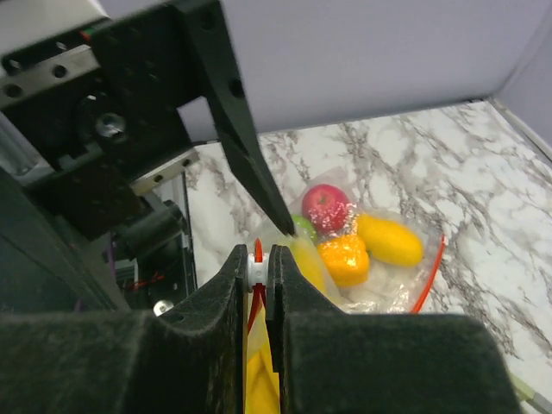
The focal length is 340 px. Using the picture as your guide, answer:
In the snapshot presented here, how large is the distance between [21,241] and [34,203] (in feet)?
0.06

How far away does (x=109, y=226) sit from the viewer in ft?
0.66

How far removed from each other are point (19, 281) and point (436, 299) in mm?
637

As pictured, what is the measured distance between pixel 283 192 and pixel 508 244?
1.280 ft

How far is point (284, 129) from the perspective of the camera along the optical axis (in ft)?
2.48

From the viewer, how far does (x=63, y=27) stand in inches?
5.77

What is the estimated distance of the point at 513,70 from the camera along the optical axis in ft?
2.47

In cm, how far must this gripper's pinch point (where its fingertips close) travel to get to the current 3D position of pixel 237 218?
44.5

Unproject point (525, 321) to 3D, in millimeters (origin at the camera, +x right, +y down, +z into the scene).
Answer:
(361, 164, 488)

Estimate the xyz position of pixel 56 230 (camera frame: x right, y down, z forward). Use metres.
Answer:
(-0.098, 0.010, 0.149)

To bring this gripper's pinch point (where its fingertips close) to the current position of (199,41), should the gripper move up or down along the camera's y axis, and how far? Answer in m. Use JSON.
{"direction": "up", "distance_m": 0.095}

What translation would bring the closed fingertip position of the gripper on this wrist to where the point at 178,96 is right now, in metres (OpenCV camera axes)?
(-0.047, -0.079, 0.034)

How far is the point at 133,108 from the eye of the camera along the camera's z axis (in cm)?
17.3

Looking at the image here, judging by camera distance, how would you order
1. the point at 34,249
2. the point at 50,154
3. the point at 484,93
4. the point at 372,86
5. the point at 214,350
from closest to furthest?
the point at 214,350 → the point at 34,249 → the point at 50,154 → the point at 372,86 → the point at 484,93

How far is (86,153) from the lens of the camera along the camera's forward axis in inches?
6.83

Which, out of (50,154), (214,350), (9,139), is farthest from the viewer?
(9,139)

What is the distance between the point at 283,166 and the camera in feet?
2.16

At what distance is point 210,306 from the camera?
81 millimetres

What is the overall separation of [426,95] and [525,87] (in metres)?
0.21

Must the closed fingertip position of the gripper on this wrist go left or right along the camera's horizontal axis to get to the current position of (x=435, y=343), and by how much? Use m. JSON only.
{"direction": "right", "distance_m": 0.022}

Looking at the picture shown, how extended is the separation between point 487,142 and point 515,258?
0.896ft

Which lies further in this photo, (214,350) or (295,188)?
(295,188)

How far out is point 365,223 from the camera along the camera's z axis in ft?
1.70

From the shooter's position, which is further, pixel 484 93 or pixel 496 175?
pixel 484 93

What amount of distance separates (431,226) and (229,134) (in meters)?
0.50

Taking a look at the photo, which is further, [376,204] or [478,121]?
[478,121]

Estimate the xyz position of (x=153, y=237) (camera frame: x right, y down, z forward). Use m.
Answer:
(-0.156, 0.037, 0.428)
